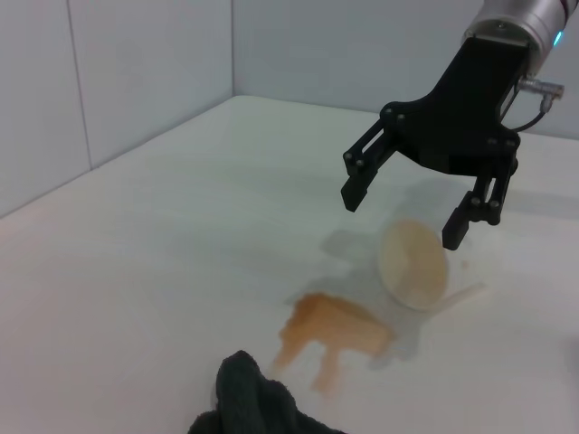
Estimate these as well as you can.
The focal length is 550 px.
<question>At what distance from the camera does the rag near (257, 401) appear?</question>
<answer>323 mm.</answer>
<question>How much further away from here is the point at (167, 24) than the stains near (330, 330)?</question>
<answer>328 mm.</answer>
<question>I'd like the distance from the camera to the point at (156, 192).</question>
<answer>611 mm.</answer>
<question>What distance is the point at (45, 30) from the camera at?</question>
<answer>546 mm.</answer>
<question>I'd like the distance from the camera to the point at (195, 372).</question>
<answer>369 mm.</answer>
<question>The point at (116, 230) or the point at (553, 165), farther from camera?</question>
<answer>The point at (553, 165).</answer>
